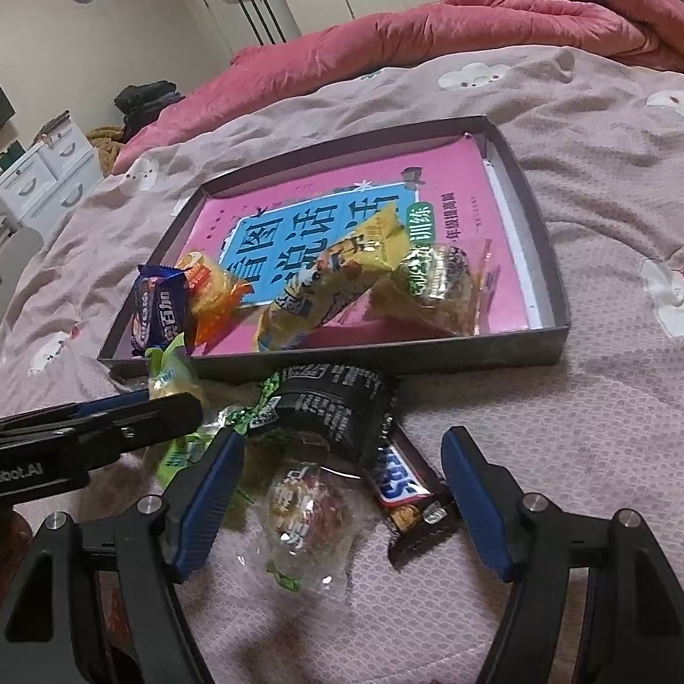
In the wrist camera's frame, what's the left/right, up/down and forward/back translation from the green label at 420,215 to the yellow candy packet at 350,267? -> 5.1 cm left; 5.7 cm down; 8.7 cm back
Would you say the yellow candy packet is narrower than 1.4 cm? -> No
